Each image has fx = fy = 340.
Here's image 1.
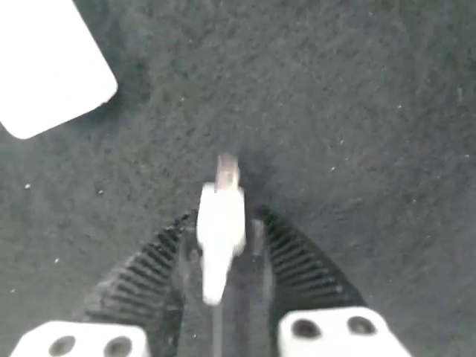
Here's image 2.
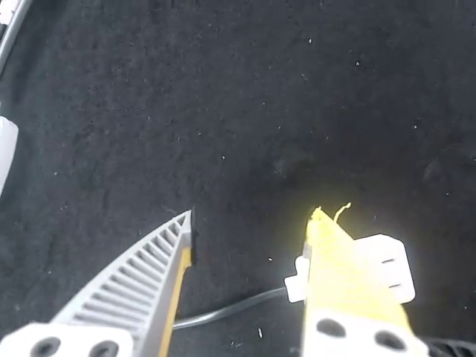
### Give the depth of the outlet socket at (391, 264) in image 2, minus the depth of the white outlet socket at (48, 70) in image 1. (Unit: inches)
3.1 inches

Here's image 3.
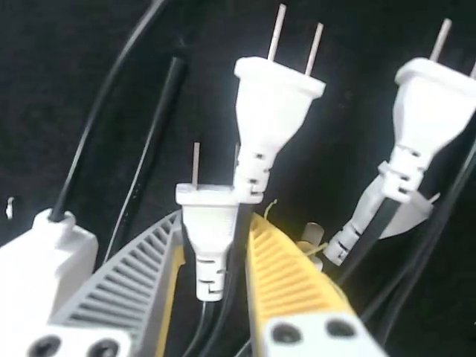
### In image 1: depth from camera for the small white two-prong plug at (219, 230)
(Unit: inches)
4.3 inches

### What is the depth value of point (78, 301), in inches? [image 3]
3.2 inches

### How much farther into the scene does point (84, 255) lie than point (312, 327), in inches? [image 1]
2.2 inches

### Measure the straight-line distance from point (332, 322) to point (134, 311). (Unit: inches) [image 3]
1.8 inches

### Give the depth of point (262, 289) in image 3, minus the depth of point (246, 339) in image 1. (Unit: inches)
-2.6 inches

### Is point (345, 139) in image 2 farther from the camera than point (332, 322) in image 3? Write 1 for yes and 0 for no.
1

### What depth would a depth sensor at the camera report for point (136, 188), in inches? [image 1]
4.8 inches

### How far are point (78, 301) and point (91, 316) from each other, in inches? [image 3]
0.2 inches

